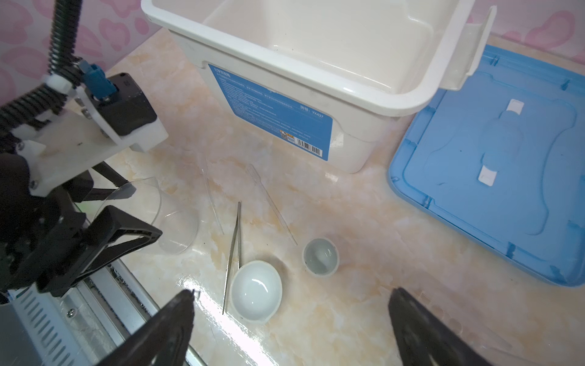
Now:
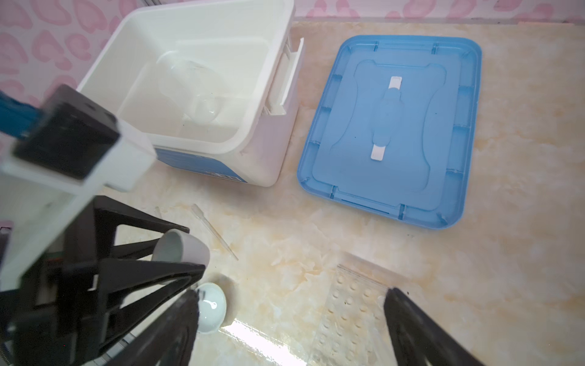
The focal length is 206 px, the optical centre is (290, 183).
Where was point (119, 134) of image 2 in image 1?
moved
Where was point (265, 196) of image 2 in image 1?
[341, 182]
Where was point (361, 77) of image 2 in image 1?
[474, 88]
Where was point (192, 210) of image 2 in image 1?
[247, 170]
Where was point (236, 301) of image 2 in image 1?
[289, 293]
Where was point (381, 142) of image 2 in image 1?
[493, 166]
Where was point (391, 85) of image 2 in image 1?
[510, 108]
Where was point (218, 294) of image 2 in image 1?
[271, 277]
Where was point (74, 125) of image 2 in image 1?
moved
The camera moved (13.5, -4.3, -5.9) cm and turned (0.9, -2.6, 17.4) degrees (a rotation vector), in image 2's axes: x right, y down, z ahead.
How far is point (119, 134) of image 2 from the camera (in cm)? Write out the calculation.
In image 1: it moved, so can't triangulate
Depth by eye ≈ 10.4 cm
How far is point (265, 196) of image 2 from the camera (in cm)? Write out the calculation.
In image 1: (341, 182)
Lens distortion: small
With the camera's turn undone = (341, 182) rotated by (-0.9, 2.6, -17.4) degrees = (349, 168)
Parallax in x = 349 - 265 = 84 px
Pixels from centre = 349 - 290 = 59 px
Depth = (focal length · move right - pixels from centre · move ahead) / parallax = (206 · 13.5 - 59 · (-5.9)) / 84 = (2781 - (-348.1)) / 84 = 3129.1 / 84 = 37.3 cm
